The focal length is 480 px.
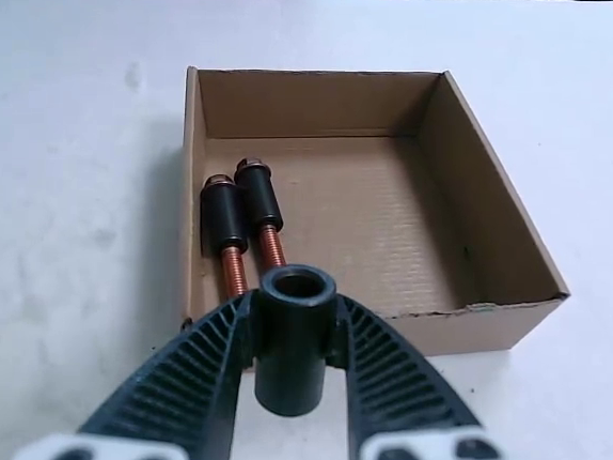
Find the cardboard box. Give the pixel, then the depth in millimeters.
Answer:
(313, 77), 268 millimeters

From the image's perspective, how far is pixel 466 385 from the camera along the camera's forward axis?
0.715 feet

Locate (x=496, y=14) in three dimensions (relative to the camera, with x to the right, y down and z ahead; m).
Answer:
(0.170, -0.193, 0.432)

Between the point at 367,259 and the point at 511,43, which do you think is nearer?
the point at 367,259

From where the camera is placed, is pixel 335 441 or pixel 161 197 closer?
pixel 335 441

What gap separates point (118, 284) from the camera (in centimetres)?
23.4

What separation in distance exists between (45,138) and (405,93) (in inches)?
8.43

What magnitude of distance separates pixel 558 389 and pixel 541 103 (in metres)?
0.223

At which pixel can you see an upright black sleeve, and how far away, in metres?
[295,340], 0.125 metres

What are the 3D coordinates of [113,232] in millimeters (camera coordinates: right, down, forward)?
(-100, 1, 251)

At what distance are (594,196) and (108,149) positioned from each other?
0.298m

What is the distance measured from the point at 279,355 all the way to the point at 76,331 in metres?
0.131

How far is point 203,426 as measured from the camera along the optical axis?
8.6 cm

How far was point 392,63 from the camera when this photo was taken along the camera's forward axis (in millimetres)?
367

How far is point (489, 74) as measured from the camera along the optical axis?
37.2cm

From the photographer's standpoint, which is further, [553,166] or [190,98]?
[553,166]

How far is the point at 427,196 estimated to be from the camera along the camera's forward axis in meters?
0.285

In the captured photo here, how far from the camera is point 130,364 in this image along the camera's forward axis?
211mm

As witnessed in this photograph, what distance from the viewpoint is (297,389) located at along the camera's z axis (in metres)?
0.133
